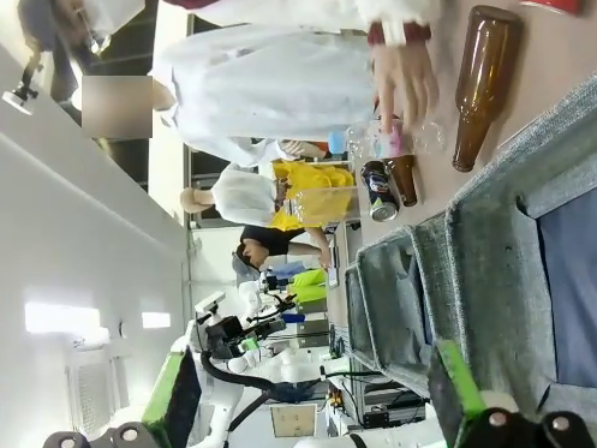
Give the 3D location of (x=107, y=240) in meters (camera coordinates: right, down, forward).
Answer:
(-1.598, 0.132, 3.412)

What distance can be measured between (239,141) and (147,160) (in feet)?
13.78

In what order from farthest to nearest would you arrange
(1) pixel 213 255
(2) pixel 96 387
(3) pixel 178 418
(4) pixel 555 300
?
(1) pixel 213 255 > (2) pixel 96 387 > (4) pixel 555 300 > (3) pixel 178 418

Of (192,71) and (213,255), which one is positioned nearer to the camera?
(192,71)

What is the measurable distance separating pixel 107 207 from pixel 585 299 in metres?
3.69

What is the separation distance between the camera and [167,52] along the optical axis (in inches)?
48.95

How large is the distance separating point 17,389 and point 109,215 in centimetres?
187.9

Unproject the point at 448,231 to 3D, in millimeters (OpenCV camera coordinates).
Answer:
(146, 6, 406)

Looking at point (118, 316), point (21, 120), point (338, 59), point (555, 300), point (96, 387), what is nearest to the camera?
point (555, 300)

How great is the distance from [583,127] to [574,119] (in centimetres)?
3.0

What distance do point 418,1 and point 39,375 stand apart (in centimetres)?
261.5

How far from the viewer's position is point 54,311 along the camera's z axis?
8.018 feet

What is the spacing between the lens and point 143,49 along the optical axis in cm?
464.0

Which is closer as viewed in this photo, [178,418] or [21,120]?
[178,418]

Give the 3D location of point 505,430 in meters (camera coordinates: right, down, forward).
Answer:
(0.048, 0.047, 0.085)

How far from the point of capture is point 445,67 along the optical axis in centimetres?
57.0

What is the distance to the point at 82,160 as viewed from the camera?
10.104 ft

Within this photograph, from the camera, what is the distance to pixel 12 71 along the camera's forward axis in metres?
2.18

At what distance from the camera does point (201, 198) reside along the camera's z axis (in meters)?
2.63

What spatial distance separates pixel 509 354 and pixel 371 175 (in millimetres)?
563

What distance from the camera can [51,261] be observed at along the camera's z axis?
251.1 cm

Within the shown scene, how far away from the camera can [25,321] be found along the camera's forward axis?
6.946ft
